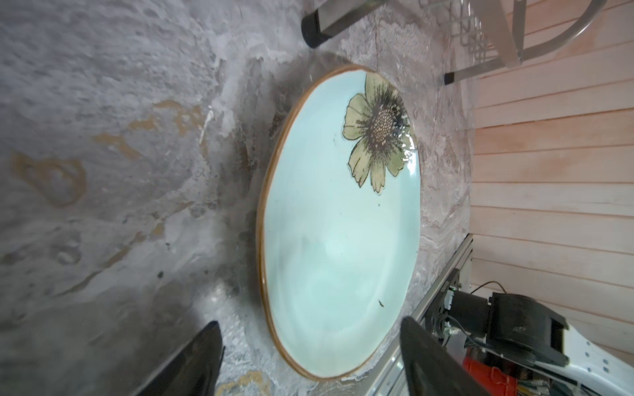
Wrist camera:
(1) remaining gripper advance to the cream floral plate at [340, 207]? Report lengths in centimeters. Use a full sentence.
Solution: The cream floral plate at [340, 207] lies ahead of the gripper tips, along the gripper axis, by 7.4 cm.
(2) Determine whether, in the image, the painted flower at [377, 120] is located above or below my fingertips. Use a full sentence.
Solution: In the image, the painted flower at [377, 120] is above the fingertips.
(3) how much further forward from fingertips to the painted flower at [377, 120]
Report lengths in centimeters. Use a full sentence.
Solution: Along where the gripper points, the separation between its tips and the painted flower at [377, 120] is 11.1 cm.
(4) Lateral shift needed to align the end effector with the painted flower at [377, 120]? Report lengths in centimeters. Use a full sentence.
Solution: With respect to the gripper tips, the lateral displacement of the painted flower at [377, 120] is 4.9 cm right.
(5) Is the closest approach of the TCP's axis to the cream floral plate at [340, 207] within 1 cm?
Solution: No.
